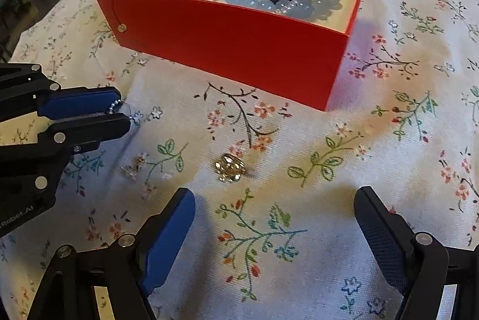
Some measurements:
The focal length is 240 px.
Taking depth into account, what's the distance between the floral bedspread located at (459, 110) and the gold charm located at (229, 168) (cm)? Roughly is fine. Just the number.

15

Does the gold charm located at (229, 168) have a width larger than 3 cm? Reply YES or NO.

NO

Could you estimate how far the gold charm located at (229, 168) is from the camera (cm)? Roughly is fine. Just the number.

13

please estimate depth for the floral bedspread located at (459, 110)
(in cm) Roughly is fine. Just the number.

13

